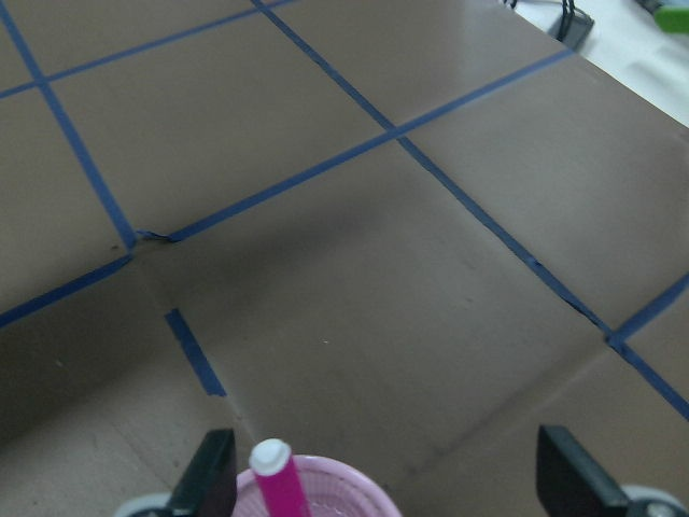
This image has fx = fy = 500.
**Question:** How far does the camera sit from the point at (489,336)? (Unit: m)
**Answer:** 0.341 m

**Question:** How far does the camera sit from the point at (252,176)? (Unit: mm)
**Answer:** 414 mm

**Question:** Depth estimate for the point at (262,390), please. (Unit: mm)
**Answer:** 316 mm

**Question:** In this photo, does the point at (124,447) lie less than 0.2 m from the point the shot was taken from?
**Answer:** no

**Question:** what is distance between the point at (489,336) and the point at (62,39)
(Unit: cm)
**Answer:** 51.0 cm

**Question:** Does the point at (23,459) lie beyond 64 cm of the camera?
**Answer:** no

